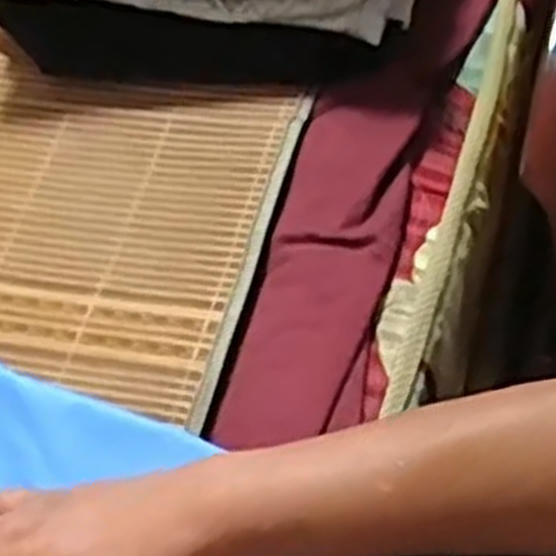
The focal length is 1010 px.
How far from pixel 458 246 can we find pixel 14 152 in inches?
11.32

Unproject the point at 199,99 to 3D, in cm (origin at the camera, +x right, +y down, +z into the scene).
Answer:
(-4.7, -11.1, 67.8)

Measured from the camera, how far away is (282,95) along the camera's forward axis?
2.189ft

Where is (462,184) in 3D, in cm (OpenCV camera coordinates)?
(11.6, -5.9, 64.1)

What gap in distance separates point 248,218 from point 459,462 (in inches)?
9.46

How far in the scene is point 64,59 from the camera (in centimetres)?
70.8

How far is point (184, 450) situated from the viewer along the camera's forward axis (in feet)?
1.705

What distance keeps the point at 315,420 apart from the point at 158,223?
0.160 metres

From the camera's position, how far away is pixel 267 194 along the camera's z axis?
2.020ft

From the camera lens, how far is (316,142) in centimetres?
64.4

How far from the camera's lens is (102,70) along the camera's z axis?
27.68 inches

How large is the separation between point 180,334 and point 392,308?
0.122m

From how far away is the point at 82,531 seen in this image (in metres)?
0.447

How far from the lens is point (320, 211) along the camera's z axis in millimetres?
613

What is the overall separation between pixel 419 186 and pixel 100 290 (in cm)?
20.3

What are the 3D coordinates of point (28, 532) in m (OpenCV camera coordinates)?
(-0.112, 0.116, 0.465)

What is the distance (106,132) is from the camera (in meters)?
0.680

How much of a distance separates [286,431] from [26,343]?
0.513ft
